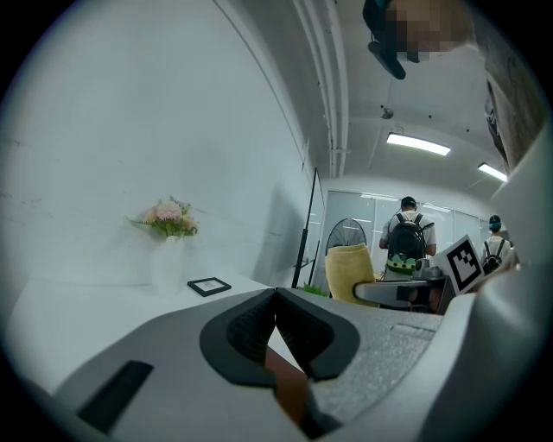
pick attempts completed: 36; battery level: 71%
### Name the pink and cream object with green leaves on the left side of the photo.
It is a bunch of flowers.

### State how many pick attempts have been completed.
36 pick attempts have been completed.

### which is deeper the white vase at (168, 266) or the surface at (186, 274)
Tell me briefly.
Probably the surface at (186, 274).

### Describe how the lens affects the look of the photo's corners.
The wide, fisheye-like view leaves the corners dark and rounded.

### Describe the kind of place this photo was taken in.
It is an indoor room with white walls and long ceiling lights.

